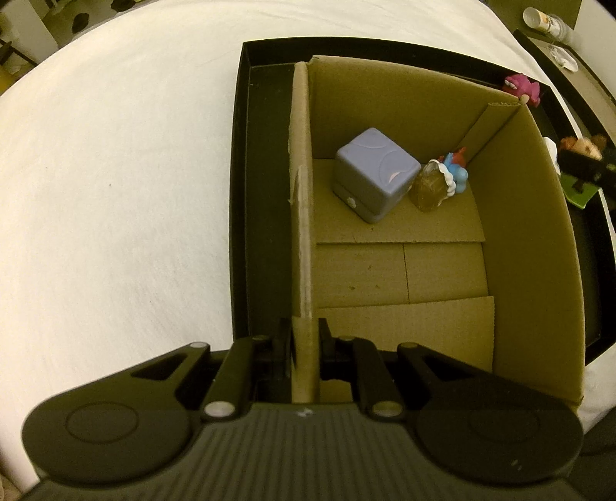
Q: Let me know whether the point at (466, 379) is farther from the camera than 90 mm.
A: No
Q: What is the direct line distance between the point at (412, 320) and the point at (370, 288)?
A: 35 mm
Q: what's the real distance the point at (483, 138) to the point at (314, 41)
A: 154 mm
